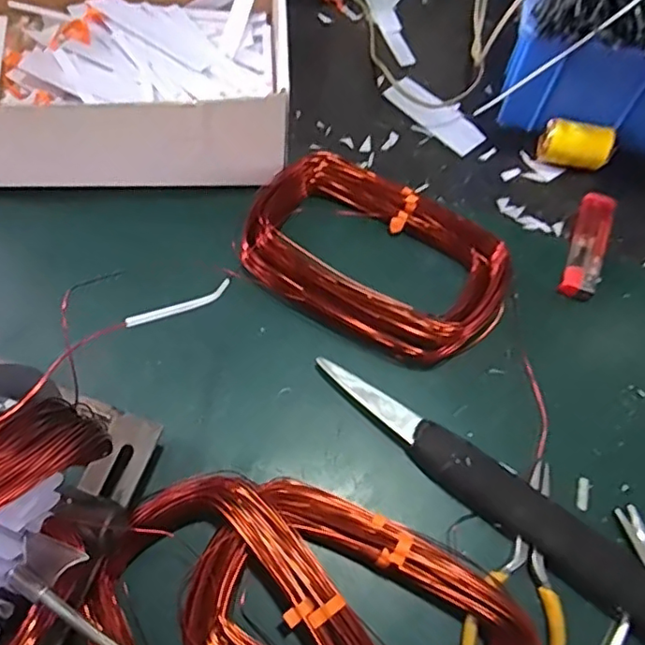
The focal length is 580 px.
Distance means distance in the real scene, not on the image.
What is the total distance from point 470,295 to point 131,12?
355 millimetres

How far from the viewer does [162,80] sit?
454 millimetres

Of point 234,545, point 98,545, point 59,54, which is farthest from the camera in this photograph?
point 59,54

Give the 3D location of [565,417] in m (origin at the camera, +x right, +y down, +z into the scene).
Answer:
(0.151, 0.061, 0.375)

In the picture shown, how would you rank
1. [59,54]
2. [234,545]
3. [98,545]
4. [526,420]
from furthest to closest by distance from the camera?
[59,54]
[526,420]
[234,545]
[98,545]

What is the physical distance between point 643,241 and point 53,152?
42.6cm

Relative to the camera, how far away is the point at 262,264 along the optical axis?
0.41m

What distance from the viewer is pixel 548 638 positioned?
0.30m

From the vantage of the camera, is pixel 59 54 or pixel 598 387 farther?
pixel 59 54

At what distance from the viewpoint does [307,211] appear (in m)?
0.43

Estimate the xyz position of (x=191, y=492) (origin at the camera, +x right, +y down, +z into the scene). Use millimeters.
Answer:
(-73, 94, 306)

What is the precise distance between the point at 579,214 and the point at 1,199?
431mm

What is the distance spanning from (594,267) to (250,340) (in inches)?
9.43

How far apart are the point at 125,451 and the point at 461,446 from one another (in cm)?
19.3

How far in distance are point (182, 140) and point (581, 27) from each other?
0.26 meters

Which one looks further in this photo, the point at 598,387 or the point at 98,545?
the point at 598,387

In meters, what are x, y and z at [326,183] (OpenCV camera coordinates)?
(0.001, -0.098, 0.431)

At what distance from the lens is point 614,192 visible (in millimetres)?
462

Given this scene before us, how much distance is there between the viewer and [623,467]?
1.189 ft

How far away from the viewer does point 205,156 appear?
16.04 inches

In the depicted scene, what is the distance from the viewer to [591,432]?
37.2cm

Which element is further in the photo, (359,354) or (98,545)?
(359,354)

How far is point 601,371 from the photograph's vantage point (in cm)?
39.2
